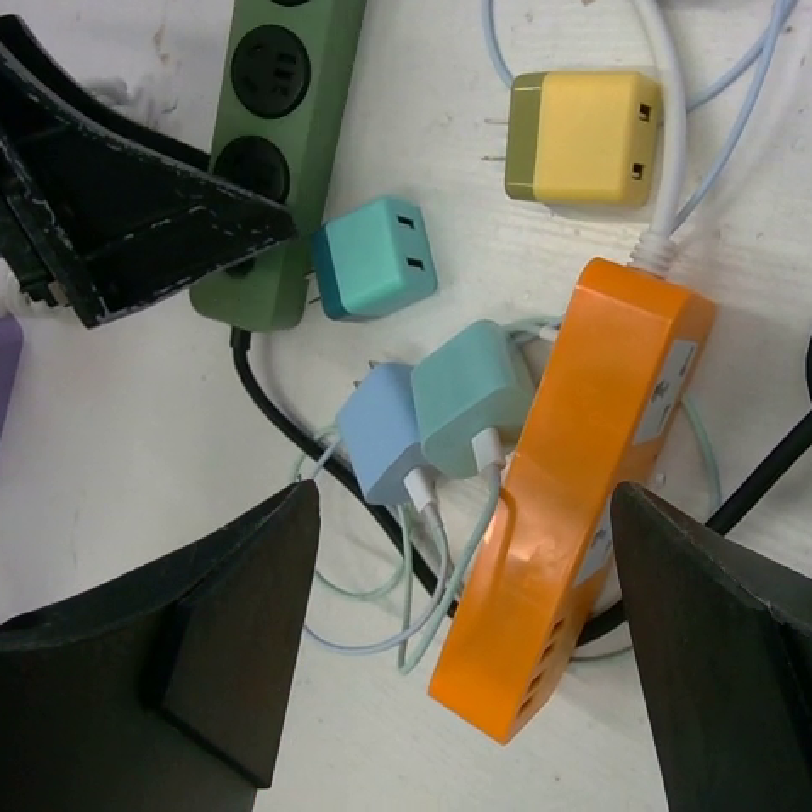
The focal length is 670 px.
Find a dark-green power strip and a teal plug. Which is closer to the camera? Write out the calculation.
Dark-green power strip: pixel (293, 46), depth ≈ 27.5 cm
Teal plug: pixel (474, 386), depth ≈ 22.3 cm
Comparison: 22.3 < 27.5
Closer to the camera: teal plug
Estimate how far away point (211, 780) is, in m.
0.090
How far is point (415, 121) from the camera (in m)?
0.282
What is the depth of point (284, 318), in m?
0.311
